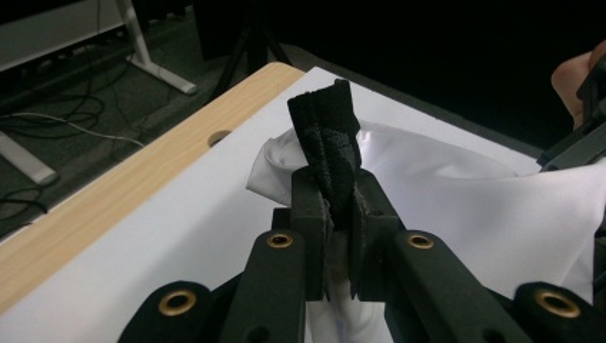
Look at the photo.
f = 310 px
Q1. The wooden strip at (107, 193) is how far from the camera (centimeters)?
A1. 41.6

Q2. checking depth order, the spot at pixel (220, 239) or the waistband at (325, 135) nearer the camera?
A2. waistband at (325, 135)

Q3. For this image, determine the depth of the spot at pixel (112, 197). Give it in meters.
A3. 0.412

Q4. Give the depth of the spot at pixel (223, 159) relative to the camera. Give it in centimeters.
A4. 44.6

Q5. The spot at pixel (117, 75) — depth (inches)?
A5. 65.0

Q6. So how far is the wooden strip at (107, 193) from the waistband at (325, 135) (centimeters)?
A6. 42.8

